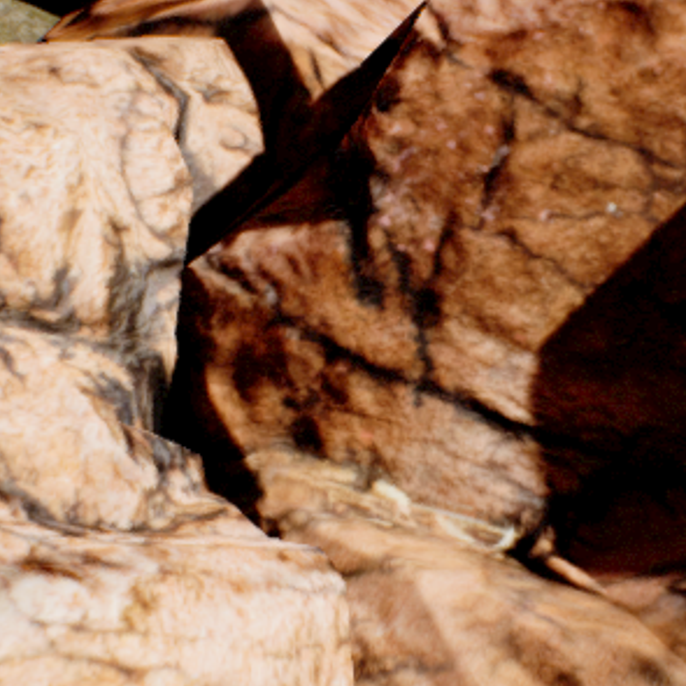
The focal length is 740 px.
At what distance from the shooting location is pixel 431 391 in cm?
662

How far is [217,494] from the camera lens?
6593 mm

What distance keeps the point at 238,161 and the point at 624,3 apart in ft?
15.6

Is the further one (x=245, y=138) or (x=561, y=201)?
(x=245, y=138)

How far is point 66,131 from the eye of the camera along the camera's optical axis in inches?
281

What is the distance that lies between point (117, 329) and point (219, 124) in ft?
12.0

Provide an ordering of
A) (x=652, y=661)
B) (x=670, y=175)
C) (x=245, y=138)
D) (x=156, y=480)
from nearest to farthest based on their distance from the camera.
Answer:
(x=652, y=661), (x=156, y=480), (x=670, y=175), (x=245, y=138)

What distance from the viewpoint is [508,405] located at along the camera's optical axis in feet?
21.3

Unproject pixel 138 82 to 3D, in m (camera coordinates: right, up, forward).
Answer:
(-2.26, 2.93, 8.37)

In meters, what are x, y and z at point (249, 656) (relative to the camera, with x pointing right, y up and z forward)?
(-0.55, -1.89, 4.61)

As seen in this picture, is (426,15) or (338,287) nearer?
(338,287)

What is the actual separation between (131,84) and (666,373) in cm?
627

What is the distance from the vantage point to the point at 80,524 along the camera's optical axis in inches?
218

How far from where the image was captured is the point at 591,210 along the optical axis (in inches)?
259

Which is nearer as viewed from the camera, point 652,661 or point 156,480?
point 652,661

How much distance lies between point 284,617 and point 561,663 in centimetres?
178

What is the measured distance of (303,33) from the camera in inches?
389

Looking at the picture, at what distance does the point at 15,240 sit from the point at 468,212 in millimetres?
3904

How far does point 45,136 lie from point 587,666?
634 cm

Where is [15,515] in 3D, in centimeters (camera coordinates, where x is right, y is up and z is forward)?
(-223, -117, 528)

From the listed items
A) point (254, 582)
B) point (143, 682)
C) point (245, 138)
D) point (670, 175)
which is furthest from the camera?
point (245, 138)

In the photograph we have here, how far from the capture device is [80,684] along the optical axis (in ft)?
13.1

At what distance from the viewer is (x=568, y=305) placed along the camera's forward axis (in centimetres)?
668
